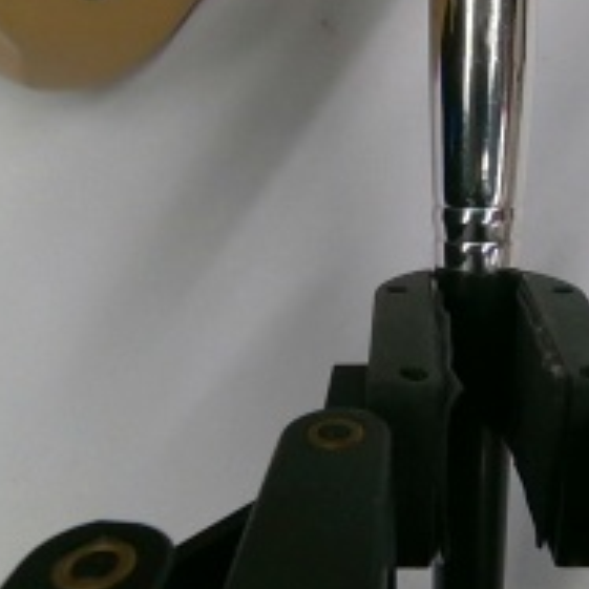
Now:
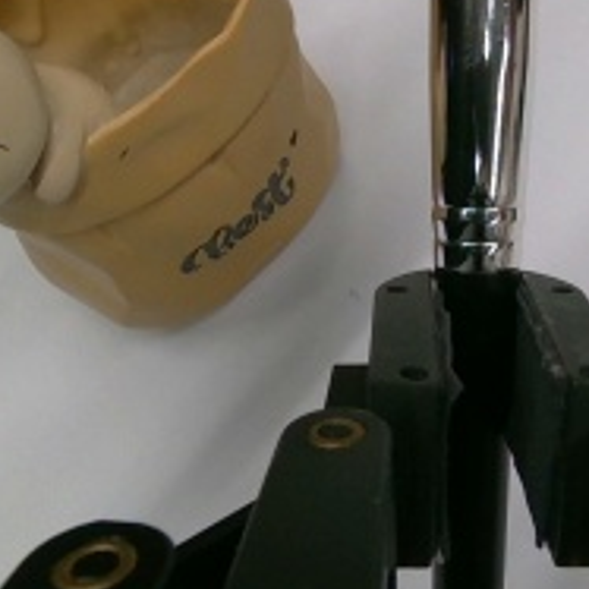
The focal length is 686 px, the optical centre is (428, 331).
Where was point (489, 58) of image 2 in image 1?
moved
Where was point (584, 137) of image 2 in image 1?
out of view
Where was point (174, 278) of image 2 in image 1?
[75, 4]
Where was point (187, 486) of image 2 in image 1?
[148, 286]
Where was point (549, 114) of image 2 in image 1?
out of view
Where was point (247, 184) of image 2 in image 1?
out of view
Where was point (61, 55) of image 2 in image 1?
out of view
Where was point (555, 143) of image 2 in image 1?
out of view
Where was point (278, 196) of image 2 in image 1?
out of view
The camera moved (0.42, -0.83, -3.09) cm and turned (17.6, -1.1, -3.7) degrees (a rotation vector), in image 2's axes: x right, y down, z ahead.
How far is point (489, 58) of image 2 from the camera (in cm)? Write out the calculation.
In image 1: it moved, so can't triangulate
Depth by eye ≈ 7.1 cm
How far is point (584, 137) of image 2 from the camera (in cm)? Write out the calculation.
In image 1: out of view, so can't triangulate
Depth by eye ≈ 18.3 cm
